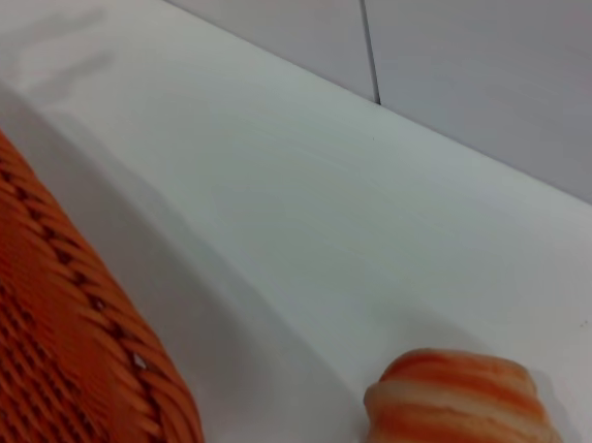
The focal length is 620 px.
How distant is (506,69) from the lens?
0.242m

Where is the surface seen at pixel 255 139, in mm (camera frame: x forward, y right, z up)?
(329, -21, 43)

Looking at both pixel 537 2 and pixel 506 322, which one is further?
pixel 506 322

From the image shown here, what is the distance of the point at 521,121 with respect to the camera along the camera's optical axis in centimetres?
25.7

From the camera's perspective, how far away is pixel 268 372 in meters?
0.253

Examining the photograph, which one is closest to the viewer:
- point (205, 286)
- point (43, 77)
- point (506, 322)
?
point (506, 322)

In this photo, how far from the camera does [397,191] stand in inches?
11.42

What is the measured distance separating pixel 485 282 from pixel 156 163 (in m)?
0.180

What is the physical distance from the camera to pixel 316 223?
0.950 feet

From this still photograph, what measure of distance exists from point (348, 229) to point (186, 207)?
0.084 m

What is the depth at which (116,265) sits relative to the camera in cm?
30.2

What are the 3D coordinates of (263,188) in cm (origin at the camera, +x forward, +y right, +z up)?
(30.9, -1.6, 1.6)

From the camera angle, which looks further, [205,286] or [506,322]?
[205,286]

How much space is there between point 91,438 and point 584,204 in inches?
8.67

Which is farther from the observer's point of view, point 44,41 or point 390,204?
point 44,41

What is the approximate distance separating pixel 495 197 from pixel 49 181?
233 mm

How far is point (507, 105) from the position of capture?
0.257m

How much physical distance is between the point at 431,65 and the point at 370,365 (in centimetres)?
13.1

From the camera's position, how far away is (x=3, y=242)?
258mm

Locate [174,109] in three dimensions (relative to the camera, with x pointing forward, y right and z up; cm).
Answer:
(35.6, -6.9, 6.3)

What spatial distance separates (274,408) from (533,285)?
11.3cm

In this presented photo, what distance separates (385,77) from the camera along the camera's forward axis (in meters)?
0.304

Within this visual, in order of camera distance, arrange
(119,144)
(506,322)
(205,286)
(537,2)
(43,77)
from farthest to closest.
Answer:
(43,77) > (119,144) > (205,286) > (506,322) > (537,2)
